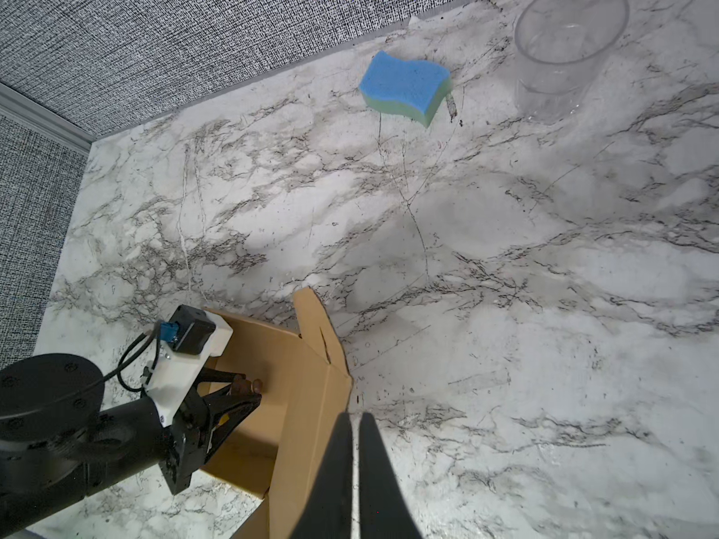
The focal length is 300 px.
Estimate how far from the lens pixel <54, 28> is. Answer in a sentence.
Pixel <54, 28> lies at roughly 49.4cm from the camera.

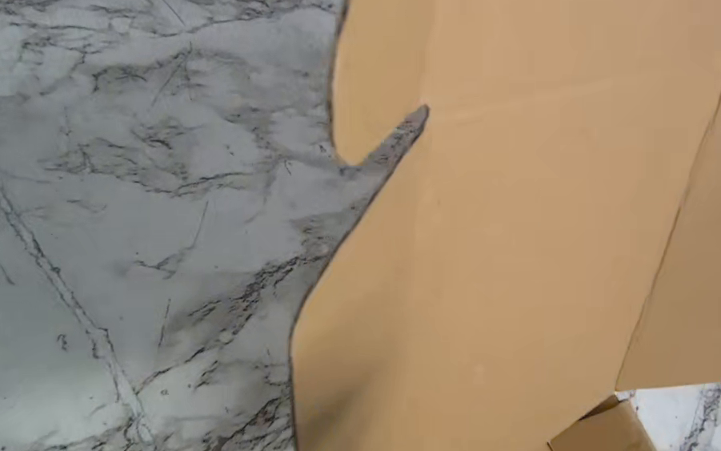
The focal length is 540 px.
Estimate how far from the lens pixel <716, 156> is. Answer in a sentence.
Pixel <716, 156> lies at roughly 18.2cm from the camera.

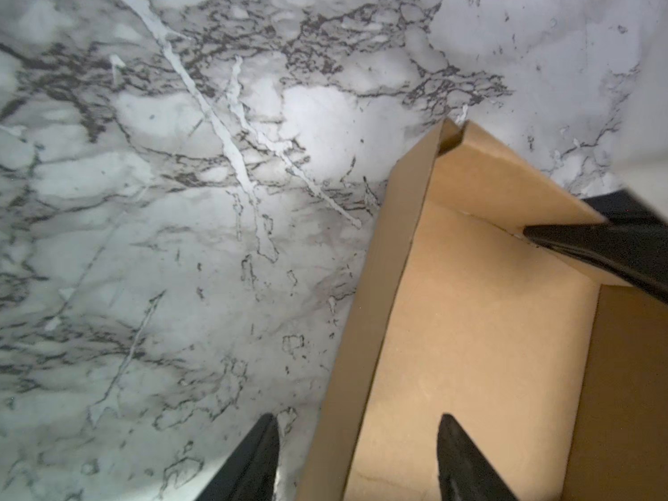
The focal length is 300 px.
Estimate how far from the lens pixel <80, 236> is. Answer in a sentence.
Pixel <80, 236> lies at roughly 10.8cm from the camera.

